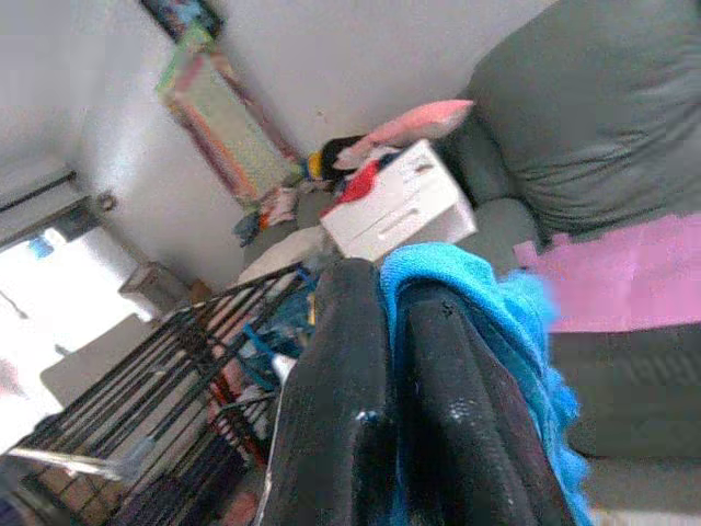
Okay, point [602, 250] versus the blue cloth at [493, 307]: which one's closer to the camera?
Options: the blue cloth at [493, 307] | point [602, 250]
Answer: the blue cloth at [493, 307]
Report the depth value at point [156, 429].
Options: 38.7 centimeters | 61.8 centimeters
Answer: 61.8 centimeters
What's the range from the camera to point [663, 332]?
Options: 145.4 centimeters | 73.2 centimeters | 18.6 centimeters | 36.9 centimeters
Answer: 73.2 centimeters
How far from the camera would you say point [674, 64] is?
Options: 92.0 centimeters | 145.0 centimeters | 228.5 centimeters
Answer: 92.0 centimeters
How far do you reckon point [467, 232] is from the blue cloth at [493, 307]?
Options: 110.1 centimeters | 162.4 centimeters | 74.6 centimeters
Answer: 110.1 centimeters
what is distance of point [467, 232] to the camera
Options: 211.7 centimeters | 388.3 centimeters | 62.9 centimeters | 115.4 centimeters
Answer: 115.4 centimeters
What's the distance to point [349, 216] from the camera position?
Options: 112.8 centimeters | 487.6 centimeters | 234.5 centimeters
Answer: 112.8 centimeters
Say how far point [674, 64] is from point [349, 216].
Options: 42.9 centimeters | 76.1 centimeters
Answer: 76.1 centimeters
